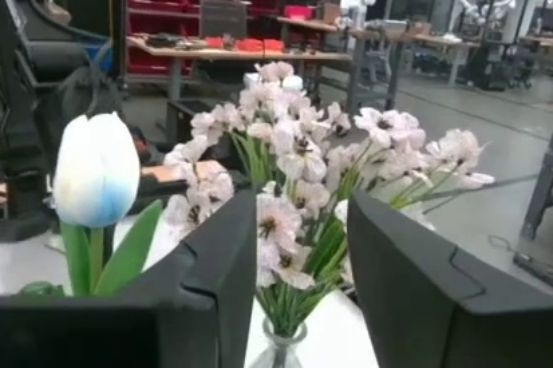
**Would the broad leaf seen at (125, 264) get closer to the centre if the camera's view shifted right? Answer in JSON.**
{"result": "no"}

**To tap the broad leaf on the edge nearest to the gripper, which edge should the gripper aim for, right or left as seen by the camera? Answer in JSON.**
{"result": "right"}

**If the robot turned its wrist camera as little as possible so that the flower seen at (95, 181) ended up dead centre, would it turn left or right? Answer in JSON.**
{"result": "left"}

